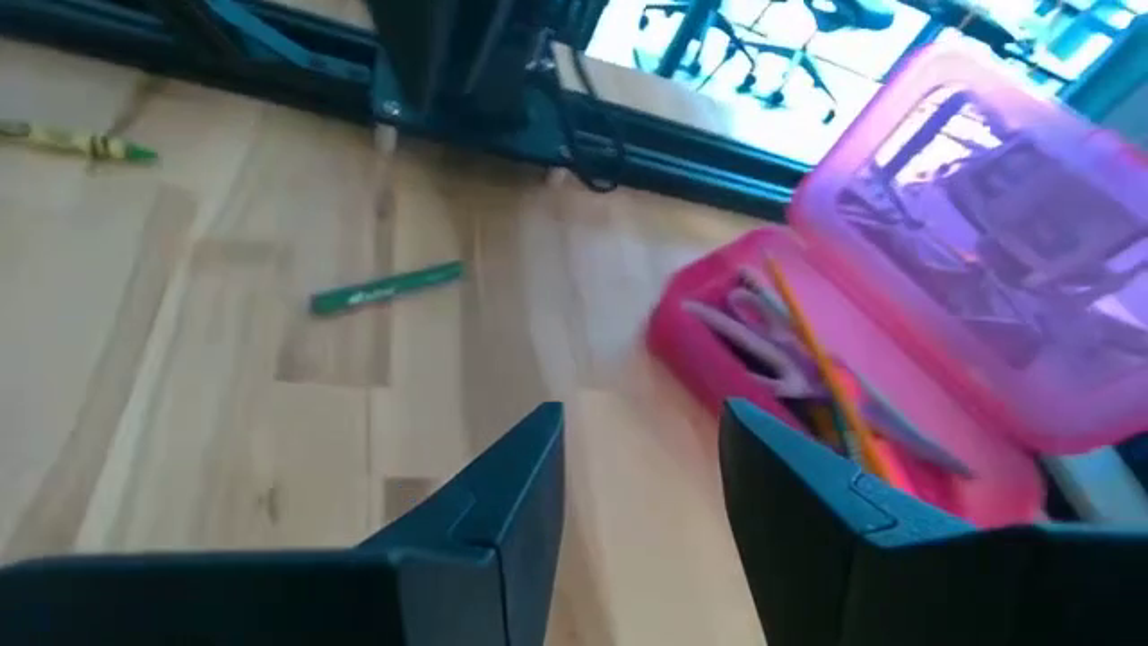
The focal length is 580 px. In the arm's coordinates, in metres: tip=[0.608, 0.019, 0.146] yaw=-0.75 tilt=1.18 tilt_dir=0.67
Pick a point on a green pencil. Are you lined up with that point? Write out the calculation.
Green pencil: pixel (388, 286)
Where the gripper would land if it went straight down: below the picture
Offset right in the picture: about -0.065 m
Offset up in the picture: about 0.142 m
Picture right, in the arm's axes = (cos(yaw), sin(yaw)) = (cos(-0.75), sin(-0.75)) = (0.732, -0.682)
Picture up, in the arm's axes = (-sin(yaw), cos(yaw)) = (0.682, 0.732)
Move = offset right * picture right + offset up * picture up = -0.065 * (0.732, -0.682) + 0.142 * (0.682, 0.732) = (0.049, 0.148) m
Goal = tip + move = (0.608, 0.019) + (0.049, 0.148) = (0.657, 0.167) m
Length of the move = sqrt(0.049^2 + 0.148^2) = 0.156 m
Lined up (within 0.02 m)? 0.156 >= 0.02, so no
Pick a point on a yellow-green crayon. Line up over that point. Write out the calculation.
Yellow-green crayon: pixel (74, 146)
Where the gripper would land if it went straight down: below the picture
Offset right in the picture: about -0.210 m
Offset up in the picture: about 0.172 m
Picture right, in the arm's axes = (cos(yaw), sin(yaw)) = (cos(-0.75), sin(-0.75)) = (0.732, -0.682)
Picture up, in the arm's axes = (-sin(yaw), cos(yaw)) = (0.682, 0.732)
Move = offset right * picture right + offset up * picture up = -0.210 * (0.732, -0.682) + 0.172 * (0.682, 0.732) = (-0.036, 0.269) m
Goal = tip + move = (0.608, 0.019) + (-0.036, 0.269) = (0.572, 0.288) m
Length of the move = sqrt((-0.036)^2 + 0.269^2) = 0.271 m
Lined up before moving (within 0.02 m)? 0.271 >= 0.02, so no
